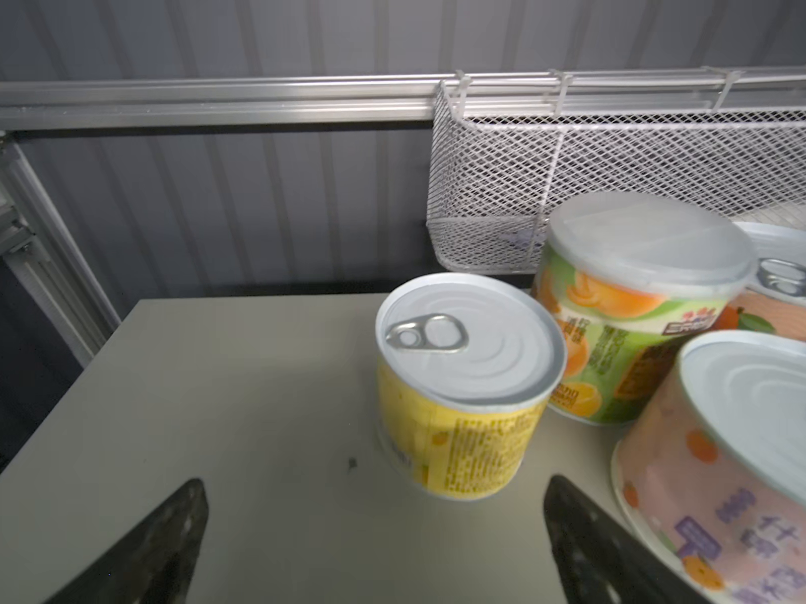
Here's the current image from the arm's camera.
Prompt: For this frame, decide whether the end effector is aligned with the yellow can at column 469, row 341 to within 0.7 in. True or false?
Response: False.

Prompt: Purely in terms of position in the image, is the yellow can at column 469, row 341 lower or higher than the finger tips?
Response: Higher.

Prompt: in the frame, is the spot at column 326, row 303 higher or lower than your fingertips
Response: Higher.

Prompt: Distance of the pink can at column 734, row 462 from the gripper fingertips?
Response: 10.6 cm.

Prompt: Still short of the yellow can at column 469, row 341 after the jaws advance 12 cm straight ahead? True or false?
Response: False.

